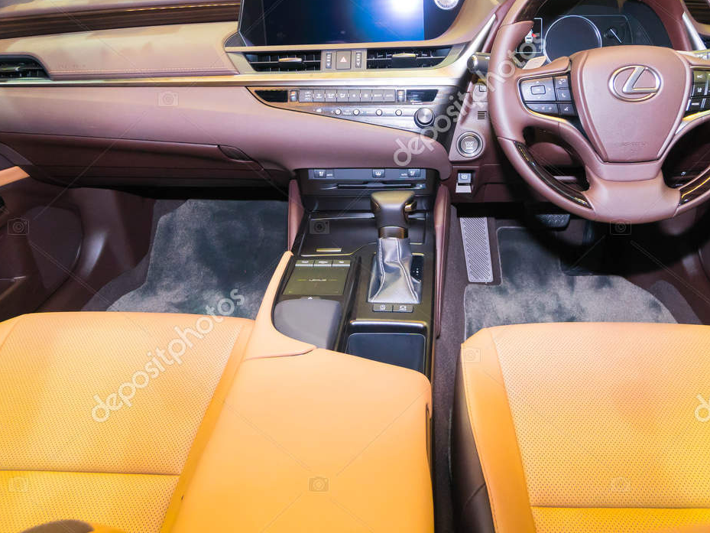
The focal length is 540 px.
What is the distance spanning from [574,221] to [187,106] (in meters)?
1.63

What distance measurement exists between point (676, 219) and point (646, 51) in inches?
44.8

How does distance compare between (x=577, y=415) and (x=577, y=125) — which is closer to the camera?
(x=577, y=415)

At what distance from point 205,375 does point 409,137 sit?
3.12 feet

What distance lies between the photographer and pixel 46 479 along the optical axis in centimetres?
110

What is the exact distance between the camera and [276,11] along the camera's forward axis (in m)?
1.77

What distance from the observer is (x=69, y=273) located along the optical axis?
239 cm

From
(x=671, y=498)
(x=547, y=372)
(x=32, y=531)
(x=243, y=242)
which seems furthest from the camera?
(x=243, y=242)

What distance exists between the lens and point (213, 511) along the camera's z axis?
2.83 feet

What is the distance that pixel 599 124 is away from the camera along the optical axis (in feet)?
4.04

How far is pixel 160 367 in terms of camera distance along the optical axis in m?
1.29

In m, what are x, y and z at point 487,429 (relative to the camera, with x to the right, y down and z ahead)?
(0.26, 0.30, 1.06)

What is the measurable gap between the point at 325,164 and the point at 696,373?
1274 millimetres

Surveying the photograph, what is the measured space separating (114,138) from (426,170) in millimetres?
1117

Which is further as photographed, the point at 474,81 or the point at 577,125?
the point at 474,81

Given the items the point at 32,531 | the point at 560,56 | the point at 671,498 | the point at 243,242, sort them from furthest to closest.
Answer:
1. the point at 243,242
2. the point at 560,56
3. the point at 671,498
4. the point at 32,531

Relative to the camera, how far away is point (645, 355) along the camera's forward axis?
1.15 m

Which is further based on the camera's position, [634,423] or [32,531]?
[634,423]

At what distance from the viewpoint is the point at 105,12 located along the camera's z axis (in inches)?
77.7

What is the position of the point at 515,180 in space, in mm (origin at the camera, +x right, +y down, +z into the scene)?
(581, -311, 1888)

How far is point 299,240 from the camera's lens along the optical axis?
1.85 m

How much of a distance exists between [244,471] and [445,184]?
4.30ft

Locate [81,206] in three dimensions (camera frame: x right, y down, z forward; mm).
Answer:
(-1155, -270, 2432)
